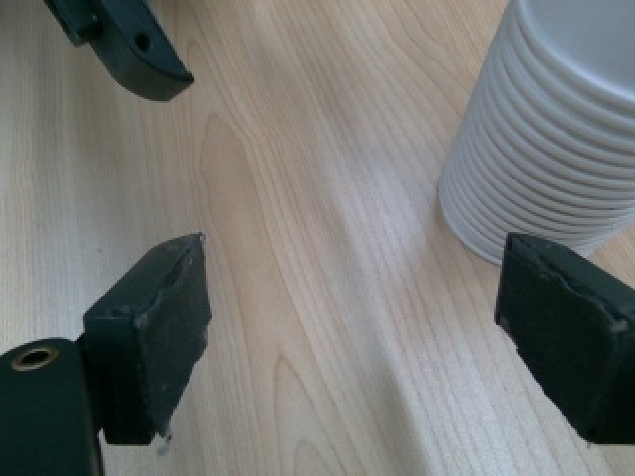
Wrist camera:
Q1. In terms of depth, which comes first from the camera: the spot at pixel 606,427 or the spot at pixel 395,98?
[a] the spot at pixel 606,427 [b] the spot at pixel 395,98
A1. a

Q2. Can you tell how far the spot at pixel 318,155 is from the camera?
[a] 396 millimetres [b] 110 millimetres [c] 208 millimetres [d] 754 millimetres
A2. c

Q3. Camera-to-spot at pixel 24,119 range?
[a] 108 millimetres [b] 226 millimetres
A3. b

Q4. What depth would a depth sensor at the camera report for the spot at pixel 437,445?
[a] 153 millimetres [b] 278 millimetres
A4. a

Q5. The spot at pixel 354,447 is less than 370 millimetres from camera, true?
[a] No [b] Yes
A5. b

